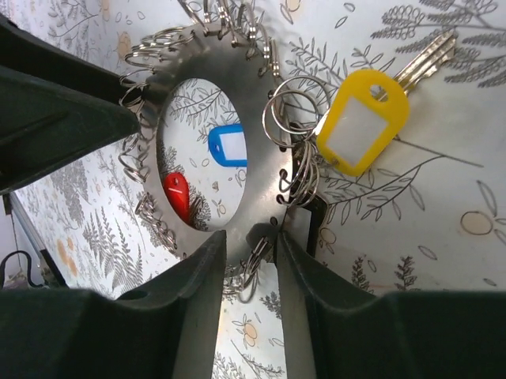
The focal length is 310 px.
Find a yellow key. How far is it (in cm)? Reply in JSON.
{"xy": [362, 122], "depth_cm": 10.7}
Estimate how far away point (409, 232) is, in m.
0.11
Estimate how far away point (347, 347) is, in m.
0.04
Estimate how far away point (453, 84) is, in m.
0.10
